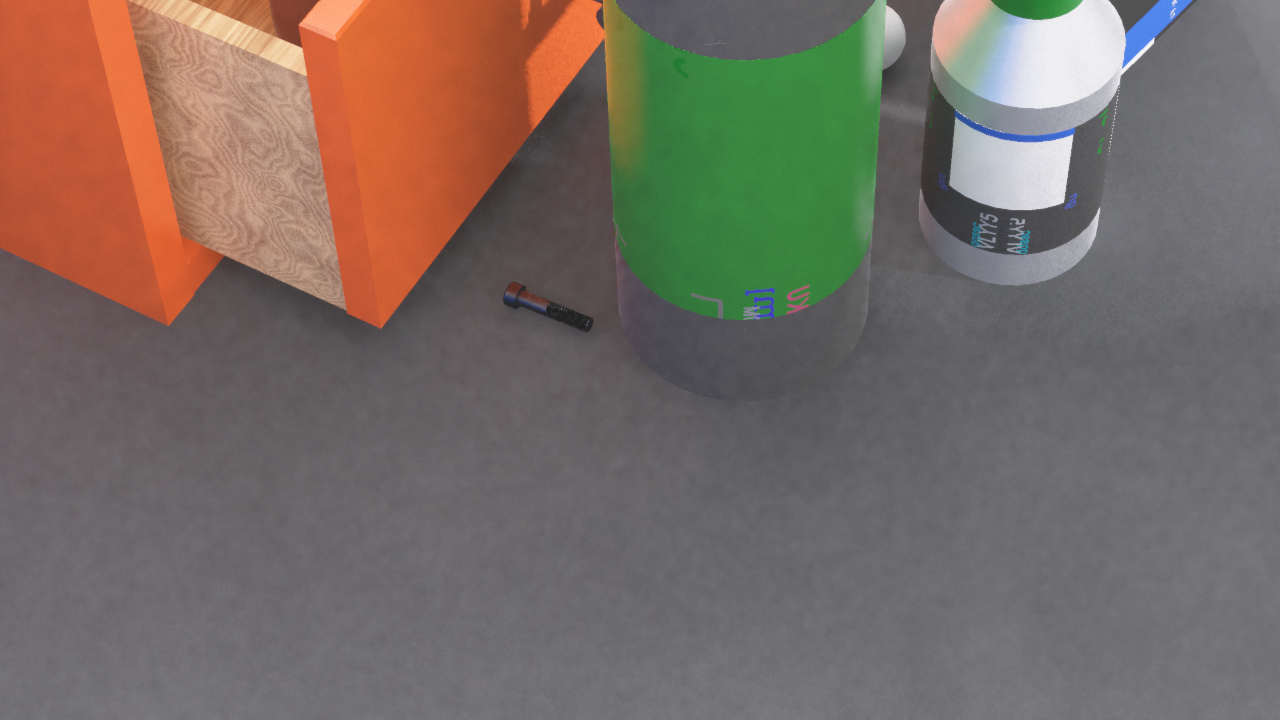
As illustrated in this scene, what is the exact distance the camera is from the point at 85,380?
90.3 cm

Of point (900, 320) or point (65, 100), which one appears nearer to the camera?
point (65, 100)

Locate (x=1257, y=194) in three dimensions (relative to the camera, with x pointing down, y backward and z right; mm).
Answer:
(-51, -935, 192)

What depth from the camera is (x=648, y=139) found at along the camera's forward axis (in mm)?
813

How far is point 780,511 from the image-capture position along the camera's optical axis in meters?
0.869

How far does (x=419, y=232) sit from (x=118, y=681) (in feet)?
0.520

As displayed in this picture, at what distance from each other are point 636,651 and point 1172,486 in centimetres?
16.4

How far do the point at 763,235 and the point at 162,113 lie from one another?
0.592 ft

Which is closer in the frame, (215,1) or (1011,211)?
(1011,211)

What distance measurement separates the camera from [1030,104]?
85.0cm

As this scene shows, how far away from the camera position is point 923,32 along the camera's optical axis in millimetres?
979

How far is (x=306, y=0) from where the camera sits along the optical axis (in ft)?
3.090

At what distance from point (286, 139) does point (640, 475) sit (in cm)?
14.2

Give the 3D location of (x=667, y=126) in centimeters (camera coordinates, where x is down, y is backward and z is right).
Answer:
(-6.2, -80.3, 0.7)

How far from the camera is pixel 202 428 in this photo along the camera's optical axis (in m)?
0.892

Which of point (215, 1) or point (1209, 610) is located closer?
point (1209, 610)

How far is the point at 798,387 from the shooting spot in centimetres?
89.3

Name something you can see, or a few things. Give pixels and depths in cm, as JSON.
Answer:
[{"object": "bolt", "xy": [545, 307], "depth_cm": 90.8}]
